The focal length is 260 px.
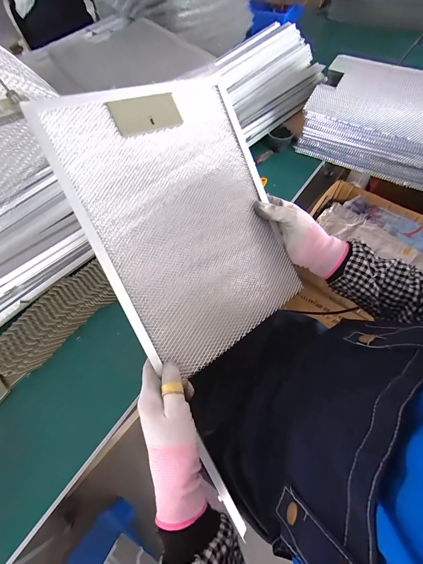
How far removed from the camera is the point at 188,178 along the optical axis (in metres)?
0.35

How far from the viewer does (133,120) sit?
0.30 metres

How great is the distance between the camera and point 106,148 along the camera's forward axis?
291mm

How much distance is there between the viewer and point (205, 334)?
1.108ft

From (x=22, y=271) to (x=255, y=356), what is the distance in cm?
46.2

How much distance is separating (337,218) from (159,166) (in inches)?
24.88

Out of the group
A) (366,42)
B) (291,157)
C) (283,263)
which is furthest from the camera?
(366,42)

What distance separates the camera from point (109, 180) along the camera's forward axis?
292mm

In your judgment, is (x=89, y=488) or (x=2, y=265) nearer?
(x=2, y=265)

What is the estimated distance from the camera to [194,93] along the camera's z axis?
0.35m

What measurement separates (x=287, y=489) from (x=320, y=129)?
68.0 centimetres

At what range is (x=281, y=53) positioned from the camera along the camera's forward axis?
0.68 meters

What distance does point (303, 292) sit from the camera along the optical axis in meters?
0.87

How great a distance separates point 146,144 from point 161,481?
0.38m

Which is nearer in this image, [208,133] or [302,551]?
[302,551]

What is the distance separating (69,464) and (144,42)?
37.33 inches

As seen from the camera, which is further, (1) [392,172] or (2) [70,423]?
(1) [392,172]

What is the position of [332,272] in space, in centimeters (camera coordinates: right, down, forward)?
(19.1, -1.6, 40.3)

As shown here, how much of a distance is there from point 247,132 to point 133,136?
0.44 m

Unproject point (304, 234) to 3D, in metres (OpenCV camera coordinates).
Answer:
(0.142, -0.073, 0.390)

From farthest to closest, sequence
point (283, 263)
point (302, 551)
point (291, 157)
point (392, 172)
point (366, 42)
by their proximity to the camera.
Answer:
point (366, 42)
point (291, 157)
point (392, 172)
point (283, 263)
point (302, 551)

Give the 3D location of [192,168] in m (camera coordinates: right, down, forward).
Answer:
(-0.026, -0.156, 0.351)

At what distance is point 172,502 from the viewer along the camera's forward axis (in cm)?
25.2
